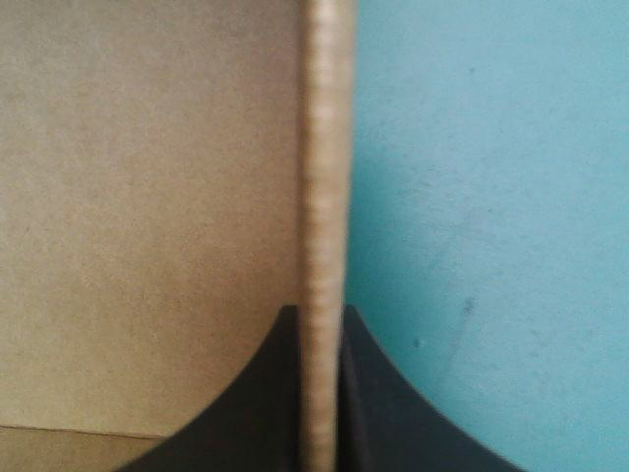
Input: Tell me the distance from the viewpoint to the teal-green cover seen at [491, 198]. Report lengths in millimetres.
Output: Approximately 297 millimetres.
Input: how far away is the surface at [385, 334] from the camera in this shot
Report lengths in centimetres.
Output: Approximately 30.3 centimetres.
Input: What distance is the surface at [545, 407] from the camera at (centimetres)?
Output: Approximately 28.4 centimetres.
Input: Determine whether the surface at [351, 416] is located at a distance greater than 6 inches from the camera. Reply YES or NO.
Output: NO.
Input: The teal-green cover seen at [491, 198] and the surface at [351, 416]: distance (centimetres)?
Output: Approximately 24.8 centimetres.
